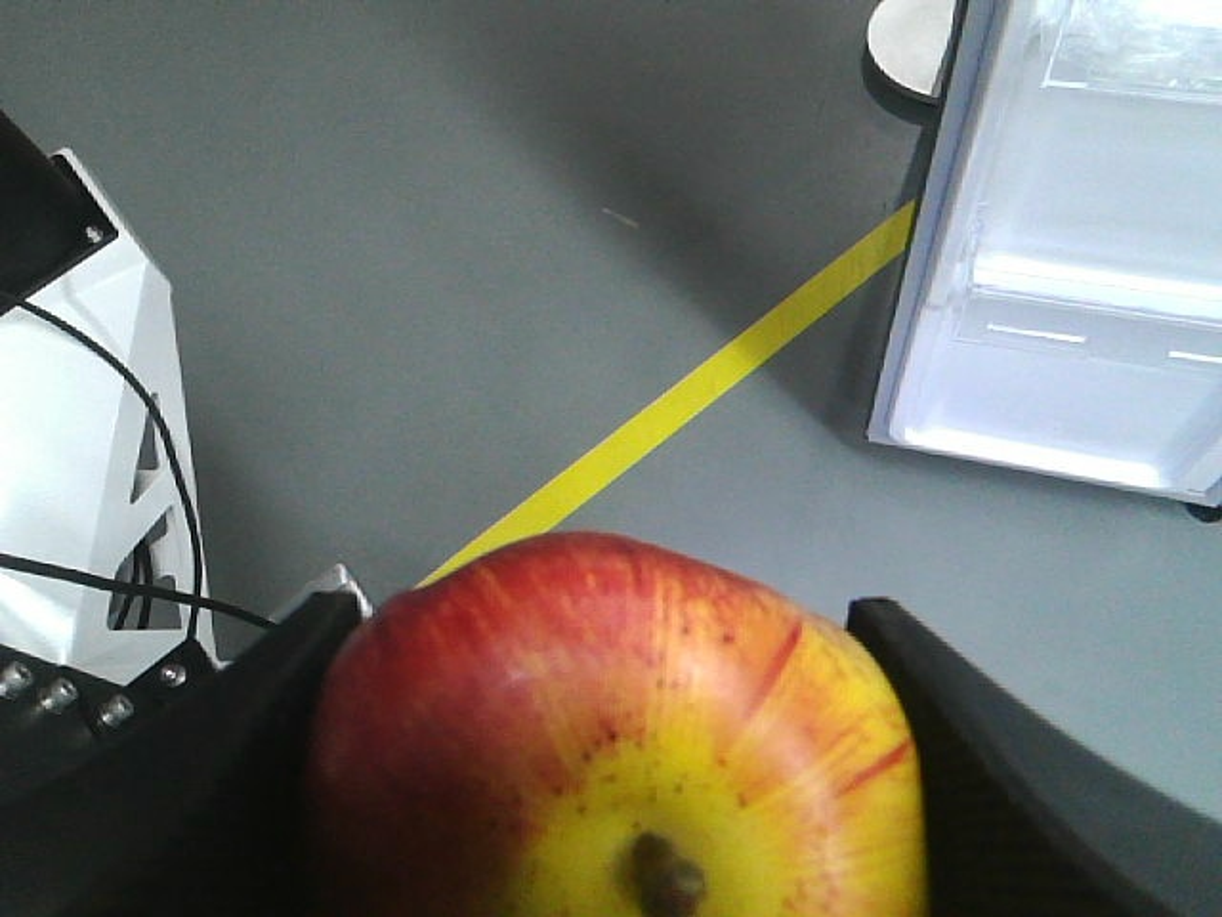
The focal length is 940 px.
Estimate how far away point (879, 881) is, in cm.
8.8
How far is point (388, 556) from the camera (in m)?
1.21
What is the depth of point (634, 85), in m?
1.59
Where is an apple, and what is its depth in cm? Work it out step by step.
Location: (592, 725)
Endpoints: (314, 725), (905, 725)
Size in pixels = 905 - 314 = 591 px
Physical size ≈ 6.1 cm
Distance = focal length * physical size / size in pixels = 940 * 6.1 / 591 = 9.7 cm
